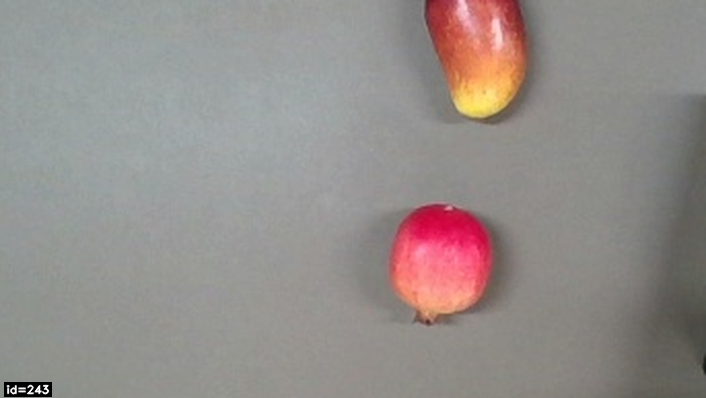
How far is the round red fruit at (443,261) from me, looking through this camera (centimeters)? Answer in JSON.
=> {"answer_cm": 55.1}
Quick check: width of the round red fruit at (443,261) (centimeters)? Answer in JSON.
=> {"answer_cm": 7.4}
